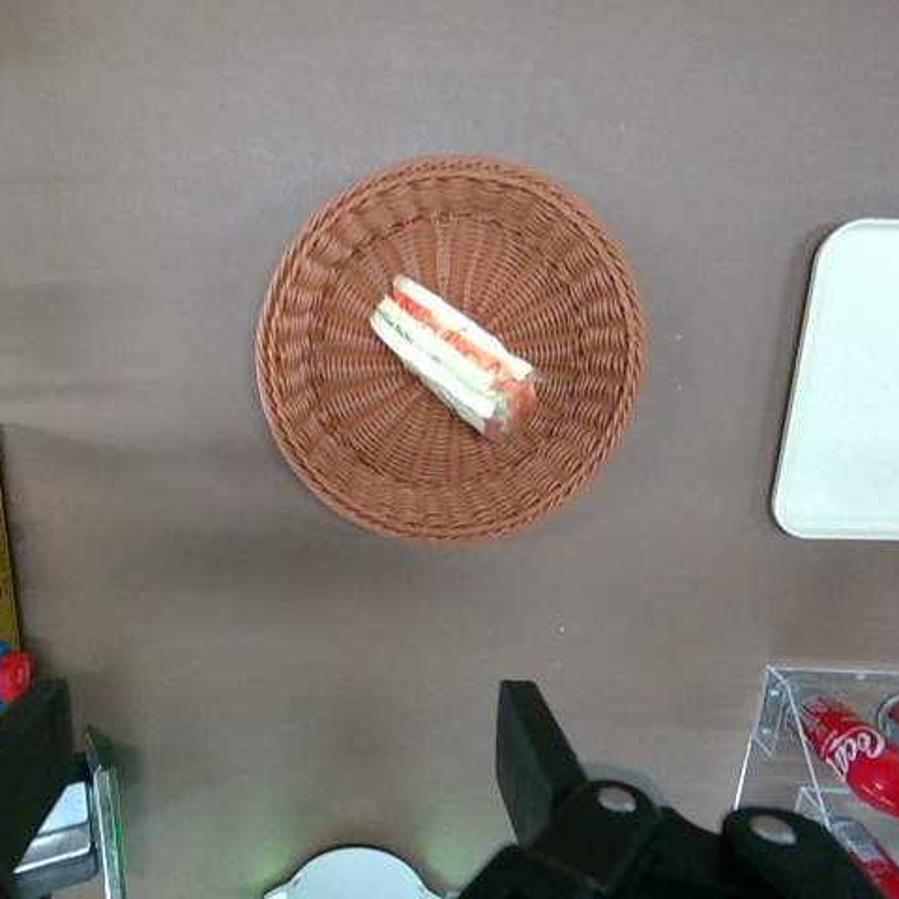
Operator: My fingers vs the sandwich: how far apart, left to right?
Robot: Right by 9.1 centimeters
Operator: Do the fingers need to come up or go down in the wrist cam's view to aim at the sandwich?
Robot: Up
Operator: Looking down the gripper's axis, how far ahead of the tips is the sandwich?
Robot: 35.1 centimeters
